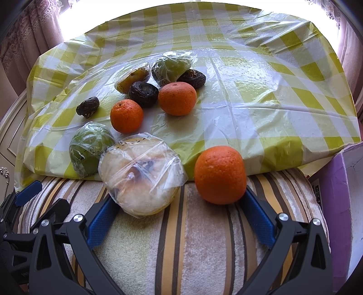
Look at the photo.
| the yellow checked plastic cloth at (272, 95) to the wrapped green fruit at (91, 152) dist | 0.236 m |
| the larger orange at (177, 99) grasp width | 0.041 m |
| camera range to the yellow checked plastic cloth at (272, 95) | 0.158 m |
